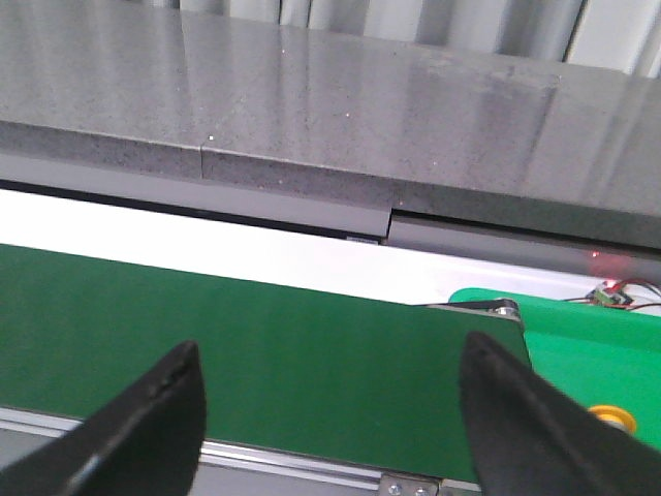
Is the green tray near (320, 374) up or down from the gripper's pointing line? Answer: It's down.
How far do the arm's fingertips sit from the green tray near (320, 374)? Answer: I estimate 0.246 m.
